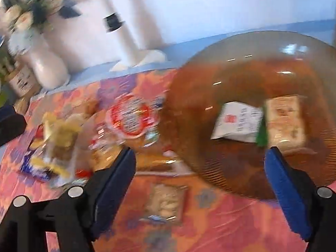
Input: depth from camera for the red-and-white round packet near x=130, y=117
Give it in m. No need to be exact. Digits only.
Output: 0.27
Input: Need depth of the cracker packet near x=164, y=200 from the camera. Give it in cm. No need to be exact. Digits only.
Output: 26
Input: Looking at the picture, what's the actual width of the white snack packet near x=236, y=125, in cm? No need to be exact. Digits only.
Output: 6
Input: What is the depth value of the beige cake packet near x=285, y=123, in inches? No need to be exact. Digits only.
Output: 10
